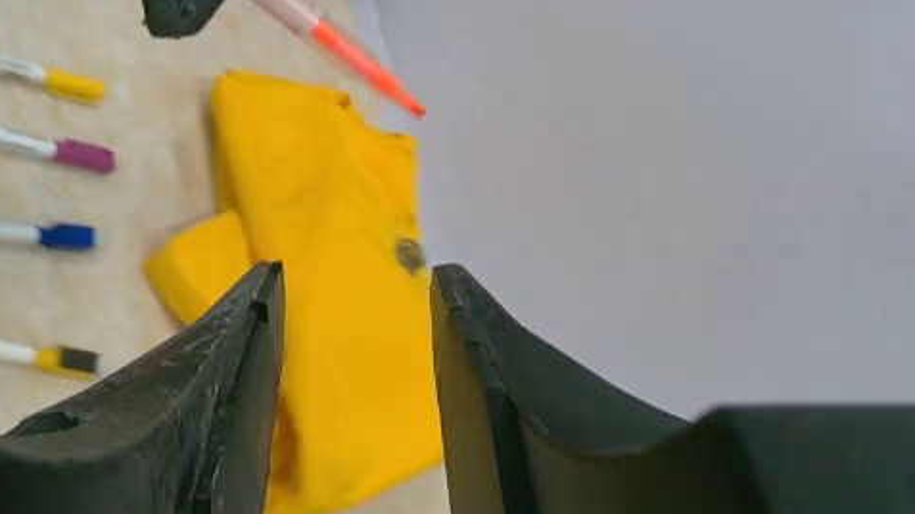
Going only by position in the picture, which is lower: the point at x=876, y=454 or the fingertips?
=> the point at x=876, y=454
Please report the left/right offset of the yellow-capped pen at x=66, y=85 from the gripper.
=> left by 17.6 cm
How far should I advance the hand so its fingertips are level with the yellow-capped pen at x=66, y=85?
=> approximately 23.7 cm
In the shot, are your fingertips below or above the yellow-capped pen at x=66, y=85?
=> below
